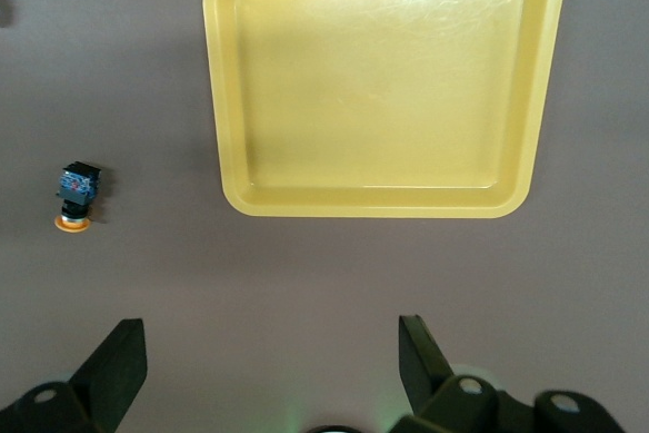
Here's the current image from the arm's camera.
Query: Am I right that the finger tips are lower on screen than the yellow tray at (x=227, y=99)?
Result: yep
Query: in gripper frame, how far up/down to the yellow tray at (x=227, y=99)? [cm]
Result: up: 9.7 centimetres
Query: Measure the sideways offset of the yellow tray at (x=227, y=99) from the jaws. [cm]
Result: left: 6.2 centimetres
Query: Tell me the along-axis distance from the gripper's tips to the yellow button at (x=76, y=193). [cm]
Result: 34.4 centimetres
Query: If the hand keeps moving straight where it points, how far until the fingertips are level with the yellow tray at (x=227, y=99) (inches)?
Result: 11.7 inches
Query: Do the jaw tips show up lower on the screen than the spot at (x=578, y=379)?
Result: nope
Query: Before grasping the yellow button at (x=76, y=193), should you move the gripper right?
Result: nope
